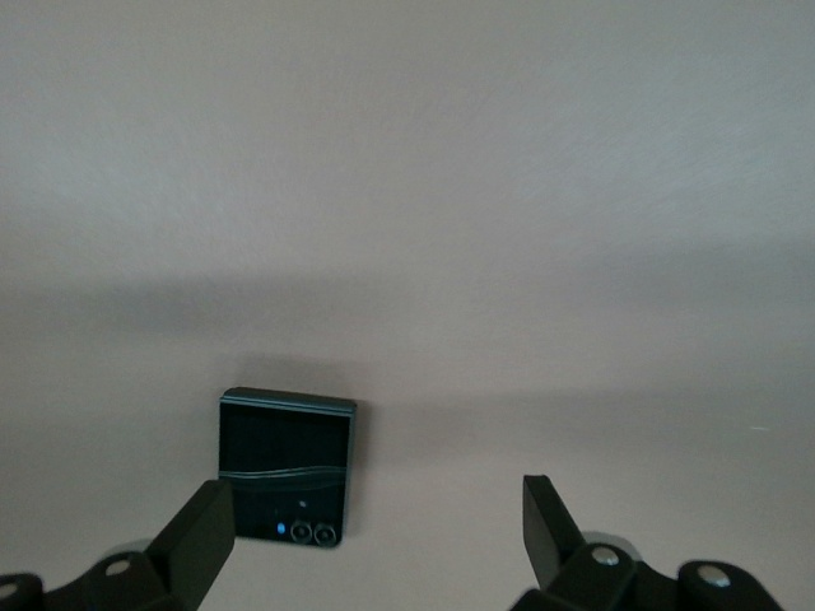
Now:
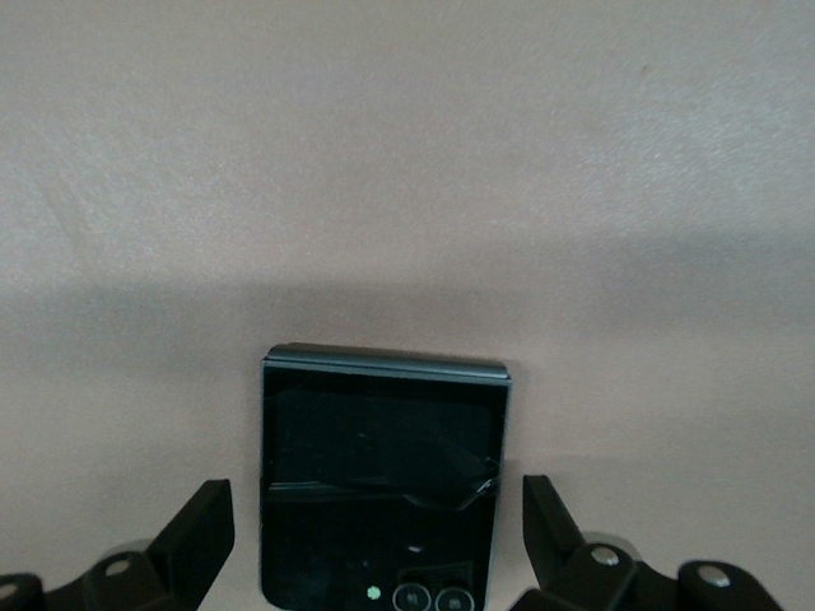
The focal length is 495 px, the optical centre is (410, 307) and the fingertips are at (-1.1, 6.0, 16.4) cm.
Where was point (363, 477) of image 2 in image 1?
[274, 464]
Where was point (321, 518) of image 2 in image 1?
[251, 486]
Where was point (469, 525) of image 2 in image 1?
[329, 490]
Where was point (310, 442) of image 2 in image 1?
[245, 443]
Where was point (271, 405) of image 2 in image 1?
[224, 424]
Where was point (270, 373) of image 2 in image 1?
[224, 406]
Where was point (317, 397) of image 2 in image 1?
[249, 419]
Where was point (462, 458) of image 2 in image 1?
[328, 455]
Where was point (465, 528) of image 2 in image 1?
[330, 492]
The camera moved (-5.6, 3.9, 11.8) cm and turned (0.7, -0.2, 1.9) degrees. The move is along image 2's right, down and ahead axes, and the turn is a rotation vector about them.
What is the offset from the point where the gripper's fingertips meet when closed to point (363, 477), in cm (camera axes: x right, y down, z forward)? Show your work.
Same point in image 1: (274, 464)
Lens distortion: small
Corrected for the turn = (274, 464) rotated by (-0.7, 0.2, -1.9) degrees = (281, 475)
Parallax in x = 281 - 363 = -82 px
Pixels from centre = 281 - 410 = -129 px
Depth = (focal length × move right - pixels from centre × move ahead) / parallax = (495 × (-5.6) - (-129) × 11.8) / (-82) = (-2772 - (-1522.2)) / (-82) = -1249.8 / (-82) = 15.2 cm
Right of the camera = (x - centre x) × depth / focal length = (363 - 410) × 15.2 / 495 = -1.4 cm
Down from the camera = (y - centre y) × depth / focal length = (477 - 307) × 15.2 / 495 = 5.2 cm
From the fingertips = (right, down, depth) - fingertips = (-1.4, 5.2, 15.2) - (-1.1, 6.0, 16.4) = (-0.3, -0.8, -1.2) cm
Between the fingers? yes
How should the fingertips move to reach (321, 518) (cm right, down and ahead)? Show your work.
Same point in image 1: (251, 486)
Lens distortion: small
Corrected for the turn = (251, 486) rotated by (-0.7, 0.2, -1.9) degrees = (258, 498)
Parallax in x = 258 - 321 = -63 px
Pixels from centre = 258 - 410 = -152 px
Depth = (focal length × move right - pixels from centre × move ahead) / parallax = (495 × (-5.6) - (-152) × 11.8) / (-63) = (-2772 - (-1793.6)) / (-63) = -978.4 / (-63) = 15.5 cm
Right of the camera = (x - centre x) × depth / focal length = (321 - 410) × 15.5 / 495 = -2.8 cm
Down from the camera = (y - centre y) × depth / focal length = (518 - 307) × 15.5 / 495 = 6.6 cm
From the fingertips = (right, down, depth) - fingertips = (-2.8, 6.6, 15.5) - (-1.1, 6.0, 16.4) = (-1.7, 0.6, -0.9) cm
Between the fingers? yes
